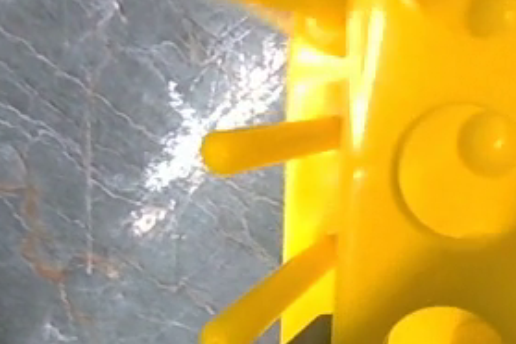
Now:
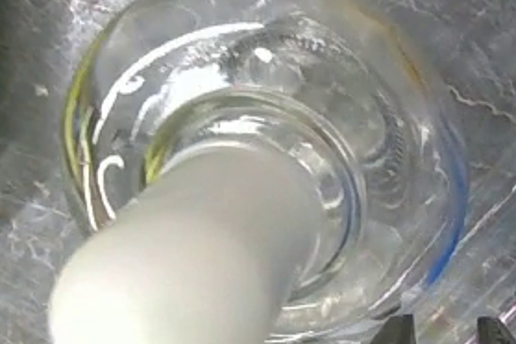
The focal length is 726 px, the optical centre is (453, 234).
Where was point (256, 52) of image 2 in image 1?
out of view
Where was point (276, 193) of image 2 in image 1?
out of view
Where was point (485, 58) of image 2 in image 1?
out of view
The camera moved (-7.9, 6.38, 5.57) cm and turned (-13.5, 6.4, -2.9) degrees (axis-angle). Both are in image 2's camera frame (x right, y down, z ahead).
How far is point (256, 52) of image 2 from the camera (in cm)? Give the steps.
Match in image 1: out of view, so can't triangulate
Depth by eye ≈ 12.4 cm
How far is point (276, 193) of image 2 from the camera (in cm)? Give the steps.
Match in image 1: out of view, so can't triangulate
Depth by eye ≈ 10.9 cm
